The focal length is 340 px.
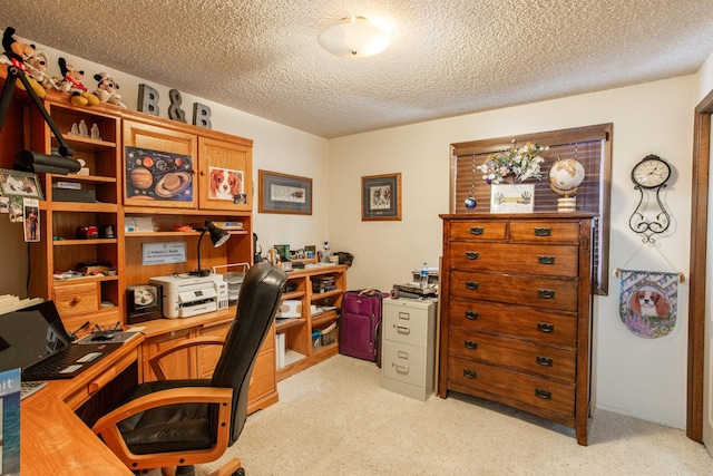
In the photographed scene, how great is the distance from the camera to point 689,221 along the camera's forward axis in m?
2.33

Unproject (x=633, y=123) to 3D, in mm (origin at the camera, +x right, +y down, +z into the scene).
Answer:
(2013, -834, 2502)

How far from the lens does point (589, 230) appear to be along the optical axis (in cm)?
219

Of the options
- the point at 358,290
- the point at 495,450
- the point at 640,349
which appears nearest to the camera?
the point at 495,450

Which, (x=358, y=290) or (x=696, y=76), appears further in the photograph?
(x=358, y=290)

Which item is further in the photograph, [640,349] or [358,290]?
[358,290]

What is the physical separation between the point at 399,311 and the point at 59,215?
239cm

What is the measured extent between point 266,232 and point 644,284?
3.14 meters

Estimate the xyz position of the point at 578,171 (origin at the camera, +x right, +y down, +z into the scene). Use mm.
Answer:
(1545, -465, 2393)

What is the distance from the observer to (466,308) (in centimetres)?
263

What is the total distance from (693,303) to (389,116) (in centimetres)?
268

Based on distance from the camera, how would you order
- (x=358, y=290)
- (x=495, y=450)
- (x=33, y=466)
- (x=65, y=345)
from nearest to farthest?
(x=33, y=466) → (x=65, y=345) → (x=495, y=450) → (x=358, y=290)

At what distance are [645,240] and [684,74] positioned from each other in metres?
1.14

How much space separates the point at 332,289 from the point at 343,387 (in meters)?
1.11

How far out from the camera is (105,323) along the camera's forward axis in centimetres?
197

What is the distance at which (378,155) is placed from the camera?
12.4ft

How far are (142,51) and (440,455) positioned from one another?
3006 mm

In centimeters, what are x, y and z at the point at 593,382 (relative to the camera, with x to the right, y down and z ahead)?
(179, 109, 260)

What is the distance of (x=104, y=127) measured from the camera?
6.84ft

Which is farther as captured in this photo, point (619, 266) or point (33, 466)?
point (619, 266)

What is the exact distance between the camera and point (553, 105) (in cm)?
281

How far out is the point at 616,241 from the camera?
257cm

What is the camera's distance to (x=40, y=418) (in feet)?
3.49
